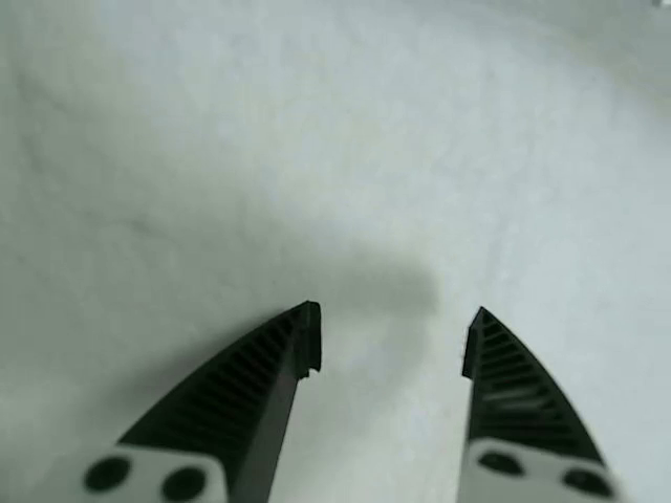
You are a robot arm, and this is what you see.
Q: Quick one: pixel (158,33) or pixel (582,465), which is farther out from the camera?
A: Pixel (158,33).
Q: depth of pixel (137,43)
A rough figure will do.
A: 12 centimetres.
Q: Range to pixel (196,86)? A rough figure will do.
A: 12 centimetres.
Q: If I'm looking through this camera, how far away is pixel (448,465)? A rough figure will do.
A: 14 centimetres.
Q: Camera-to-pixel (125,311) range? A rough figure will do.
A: 12 centimetres.
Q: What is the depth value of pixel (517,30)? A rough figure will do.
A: 14 centimetres.
